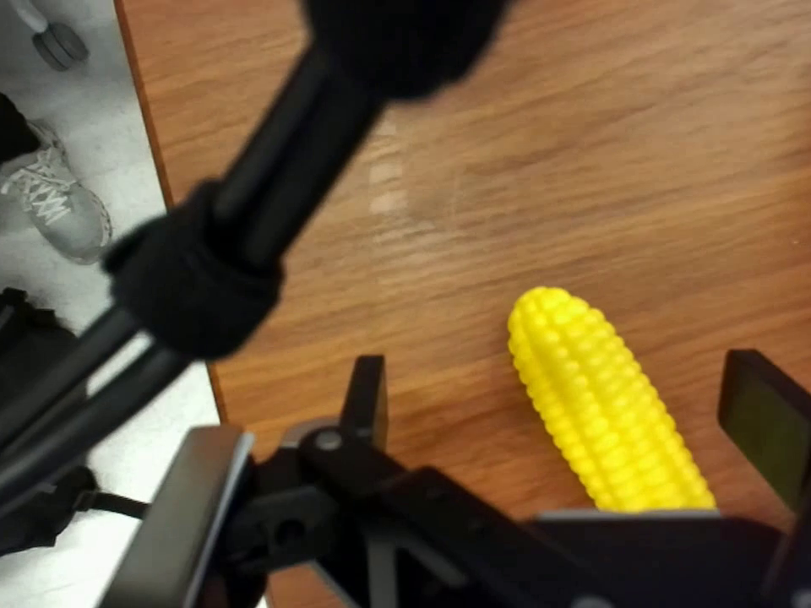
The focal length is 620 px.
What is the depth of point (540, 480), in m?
0.186
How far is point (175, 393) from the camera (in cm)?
91.0
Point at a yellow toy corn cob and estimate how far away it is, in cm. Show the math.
Location: (605, 405)
Edge pixels: (553, 442), (650, 382)
Apparent size = sqrt((650 - 553)**2 + (442 - 382)**2) = 114 px
Real size ~ 3.0 cm
Depth = focal length * real size / apparent size = 620 * 3.0 / 114 = 16.3 cm
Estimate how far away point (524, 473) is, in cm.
18.6
